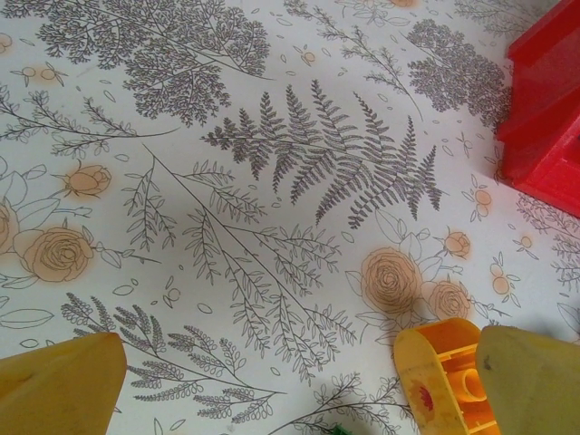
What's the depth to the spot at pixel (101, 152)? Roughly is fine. 19 centimeters.
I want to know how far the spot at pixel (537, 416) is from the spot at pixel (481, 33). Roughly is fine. 33 centimeters.
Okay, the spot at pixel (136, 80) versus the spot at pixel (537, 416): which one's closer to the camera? The spot at pixel (537, 416).
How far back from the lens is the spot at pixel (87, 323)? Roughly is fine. 16 centimeters.
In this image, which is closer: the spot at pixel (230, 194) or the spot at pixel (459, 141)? The spot at pixel (230, 194).
